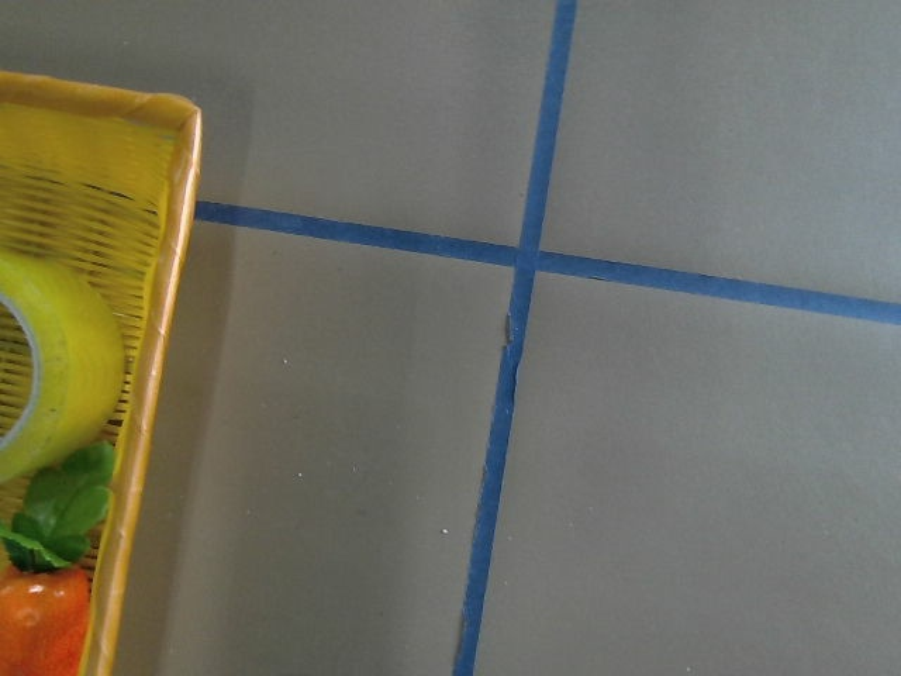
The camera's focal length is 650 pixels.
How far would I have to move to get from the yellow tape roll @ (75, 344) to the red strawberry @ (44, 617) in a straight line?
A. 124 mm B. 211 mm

A

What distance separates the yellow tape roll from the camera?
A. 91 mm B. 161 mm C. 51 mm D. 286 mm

D

